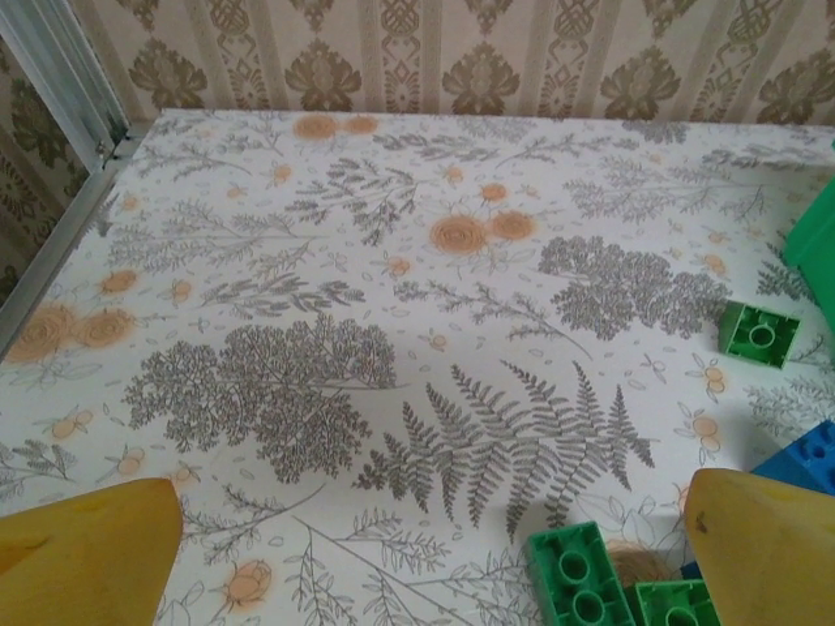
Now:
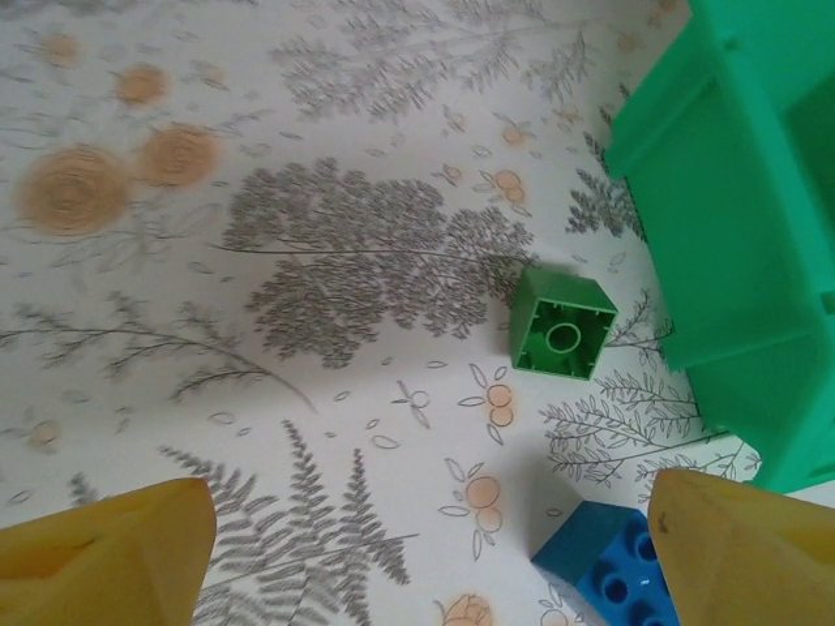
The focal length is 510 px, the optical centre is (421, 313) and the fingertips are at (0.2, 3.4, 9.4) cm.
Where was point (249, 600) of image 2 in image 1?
[551, 451]
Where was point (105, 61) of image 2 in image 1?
[476, 181]
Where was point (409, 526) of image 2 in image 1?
[653, 434]
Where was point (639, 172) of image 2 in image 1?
[808, 262]
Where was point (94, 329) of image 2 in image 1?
[466, 297]
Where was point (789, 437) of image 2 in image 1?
out of view
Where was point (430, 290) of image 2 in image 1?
[663, 310]
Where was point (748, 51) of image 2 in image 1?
out of view
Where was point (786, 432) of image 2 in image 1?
out of view
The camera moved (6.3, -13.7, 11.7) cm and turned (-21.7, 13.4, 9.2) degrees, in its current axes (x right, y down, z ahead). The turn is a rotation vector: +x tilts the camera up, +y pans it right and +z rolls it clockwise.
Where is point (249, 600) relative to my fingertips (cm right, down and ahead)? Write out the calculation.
In image 1: (551, 451)
Lens distortion: small
Without the rotation = (551, 451) rotated by (21.7, -13.4, -9.2) degrees = (431, 241)
Shift in y = 241 - 600 = -359 px
Pixels from centre = 241 - 313 = -72 px
Depth = (focal length * move down - pixels from centre * move ahead) / shift = (510 * (-13.7) - (-72) * 11.7) / (-359) = (-6987 - (-842.4)) / (-359) = -6144.6 / (-359) = 17.1 cm
Right of the camera = (x - centre x) * depth / focal length = (249 - 421) * 17.1 / 510 = -5.8 cm
Down from the camera = (y - centre y) * depth / focal length = (600 - 313) * 17.1 / 510 = 9.6 cm
From the fingertips = (right, down, depth) - fingertips = (-5.8, 9.6, 17.1) - (0.2, 3.4, 9.4) = (-6.0, 6.2, 7.7) cm
Between the fingers? no
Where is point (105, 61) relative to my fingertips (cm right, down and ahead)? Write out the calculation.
In image 1: (476, 181)
Lens distortion: small
Without the rotation = (476, 181) rotated by (21.7, -13.4, -9.2) degrees = (310, -61)
Shift in x = 310 - 105 = 205 px
Pixels from centre = 310 - 421 = -111 px
Depth = (focal length * move right - pixels from centre * move ahead) / shift = (510 * 6.3 - (-111) * 11.7) / 205 = (3213 - (-1298.7)) / 205 = 4511.7 / 205 = 22.0 cm
Right of the camera ~ -13.9 cm
Down from the camera ~ -11.0 cm
From the fingertips = (right, down, depth) - fingertips = (-13.9, -11.0, 22.0) - (0.2, 3.4, 9.4) = (-14.1, -14.4, 12.6) cm
Between the fingers? no
